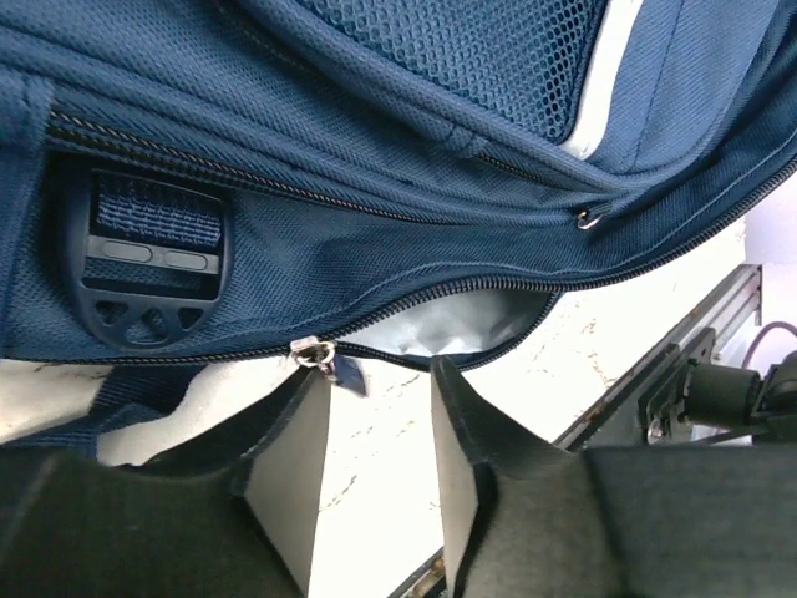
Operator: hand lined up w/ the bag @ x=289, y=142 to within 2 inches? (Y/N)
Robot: N
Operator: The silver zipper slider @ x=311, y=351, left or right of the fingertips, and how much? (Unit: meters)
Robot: 0.020 meters left
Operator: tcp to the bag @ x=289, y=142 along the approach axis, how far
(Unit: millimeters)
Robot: 7 millimeters
